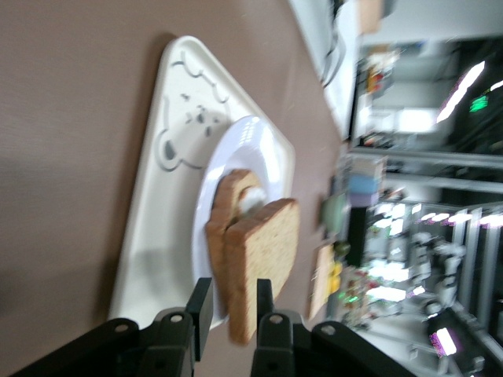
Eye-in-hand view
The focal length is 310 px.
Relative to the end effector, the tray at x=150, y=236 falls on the left.
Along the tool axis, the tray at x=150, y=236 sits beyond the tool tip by 82 millimeters.
